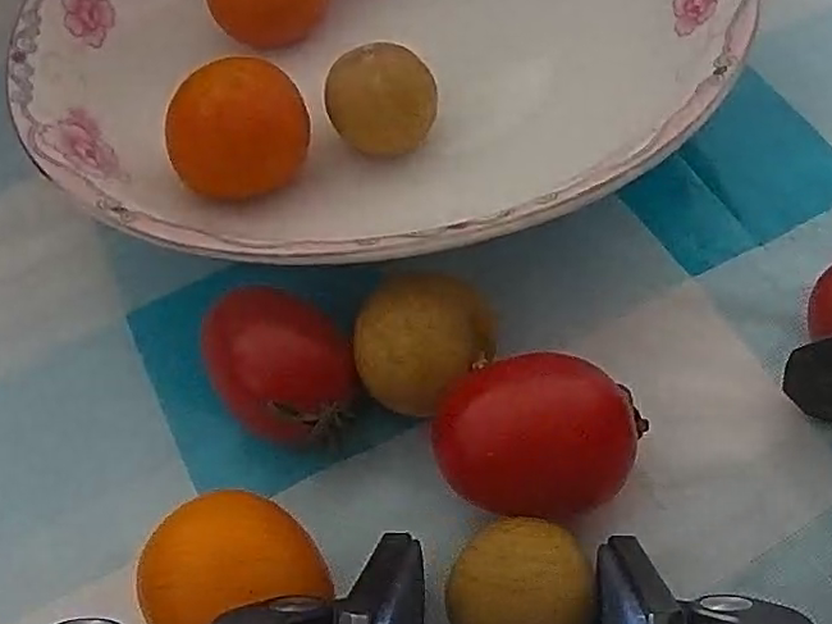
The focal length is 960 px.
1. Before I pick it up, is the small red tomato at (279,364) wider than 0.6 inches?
Yep
